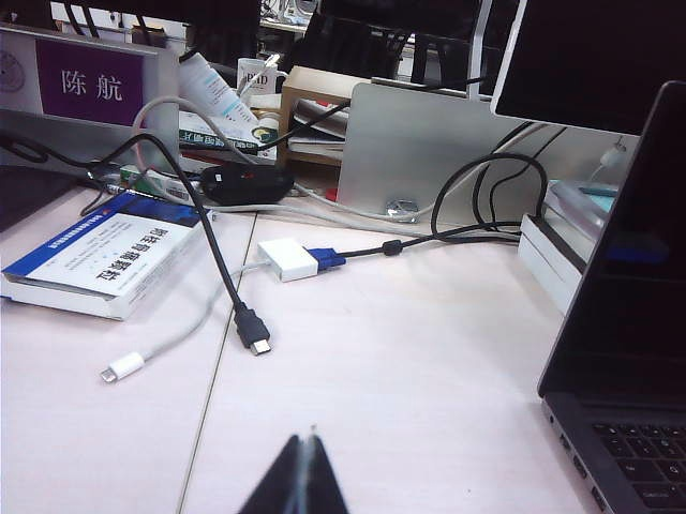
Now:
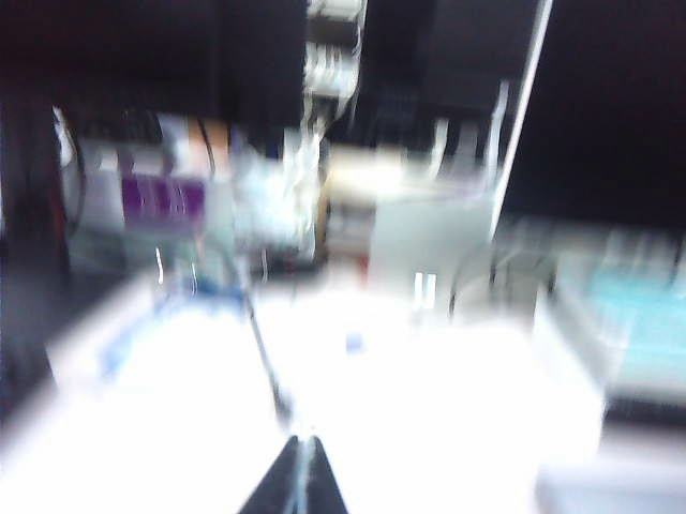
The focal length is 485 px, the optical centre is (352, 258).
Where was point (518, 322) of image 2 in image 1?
[501, 247]
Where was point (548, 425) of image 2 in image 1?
[544, 343]
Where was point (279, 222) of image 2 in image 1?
[234, 122]
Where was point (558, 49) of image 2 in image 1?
out of view
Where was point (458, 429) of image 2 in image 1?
[446, 343]
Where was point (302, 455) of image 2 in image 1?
on the gripper
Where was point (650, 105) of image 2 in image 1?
out of view
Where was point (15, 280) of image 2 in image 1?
out of view
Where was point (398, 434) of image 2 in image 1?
[378, 345]
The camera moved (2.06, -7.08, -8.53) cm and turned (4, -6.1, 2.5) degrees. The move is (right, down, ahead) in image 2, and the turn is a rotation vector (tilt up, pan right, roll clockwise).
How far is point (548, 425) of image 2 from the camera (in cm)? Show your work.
In image 1: (544, 343)
Lens distortion: small
Without the rotation = (544, 343) rotated by (-4, 6.1, -2.5) degrees = (615, 373)
Parallax in x = 615 − 548 = 67 px
Pixels from centre = 615 − 352 = 263 px
Depth = (focal length × move right − pixels from centre × move ahead) / parallax = (485 × 2.06 − 263 × (-8.53)) / 67 = (999.1 − (-2243.39)) / 67 = 3242.49 / 67 = 48.4 cm
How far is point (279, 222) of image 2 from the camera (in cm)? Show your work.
In image 1: (234, 122)
Lens distortion: small
Without the rotation = (234, 122) rotated by (-4, 6.1, -2.5) degrees = (284, 164)
Parallax in y = 164 − 222 = -58 px
Pixels from centre = 164 − 258 = -94 px
Depth = (focal length × move down − pixels from centre × move ahead) / parallax = (485 × (-7.08) − (-94) × (-8.53)) / (-58) = (-3433.8 − 801.82) / (-58) = -4235.62 / (-58) = 73.0 cm
